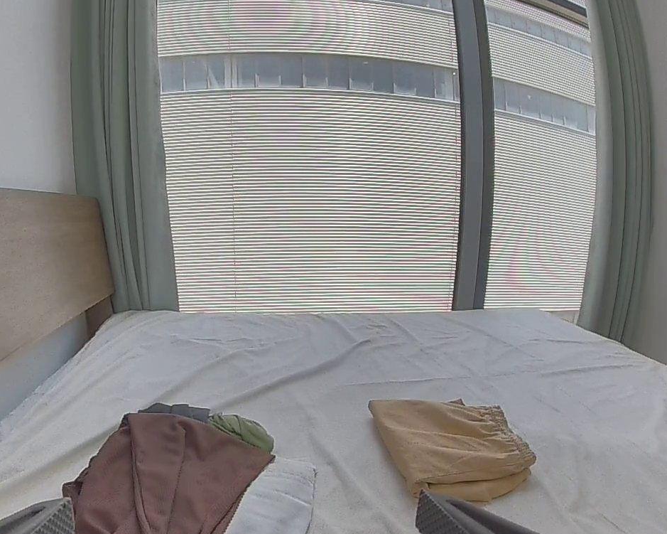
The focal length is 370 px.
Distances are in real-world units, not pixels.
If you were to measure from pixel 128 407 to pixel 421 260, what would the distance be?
1445 mm

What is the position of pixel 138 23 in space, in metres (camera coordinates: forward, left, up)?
(1.150, 0.676, 0.960)

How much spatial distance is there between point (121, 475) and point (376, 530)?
0.353 m

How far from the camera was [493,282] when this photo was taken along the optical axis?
5.840ft

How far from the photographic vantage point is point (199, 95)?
1.425 m

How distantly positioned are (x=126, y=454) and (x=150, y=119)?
1.228m

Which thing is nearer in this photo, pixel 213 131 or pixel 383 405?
pixel 383 405

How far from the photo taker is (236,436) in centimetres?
53.7

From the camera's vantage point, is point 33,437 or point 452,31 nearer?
point 33,437

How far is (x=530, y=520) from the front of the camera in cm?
44.7

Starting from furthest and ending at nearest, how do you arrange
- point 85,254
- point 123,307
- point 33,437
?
point 123,307
point 85,254
point 33,437

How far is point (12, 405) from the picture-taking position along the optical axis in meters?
0.569

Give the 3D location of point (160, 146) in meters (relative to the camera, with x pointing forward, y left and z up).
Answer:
(1.274, 0.633, 0.479)

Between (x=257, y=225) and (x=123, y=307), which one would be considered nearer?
(x=123, y=307)

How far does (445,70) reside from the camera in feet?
5.598

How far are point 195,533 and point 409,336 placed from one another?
39.99 inches

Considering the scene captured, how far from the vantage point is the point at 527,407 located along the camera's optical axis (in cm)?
78.7

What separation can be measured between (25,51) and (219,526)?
131.7 cm

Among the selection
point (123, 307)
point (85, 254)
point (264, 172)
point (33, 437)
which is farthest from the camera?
point (264, 172)

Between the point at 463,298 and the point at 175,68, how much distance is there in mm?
1658

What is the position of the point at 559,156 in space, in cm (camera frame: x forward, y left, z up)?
(179.4, -116.4, 57.4)

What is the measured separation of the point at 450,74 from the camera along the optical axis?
5.628 ft

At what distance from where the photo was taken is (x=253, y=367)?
901 millimetres
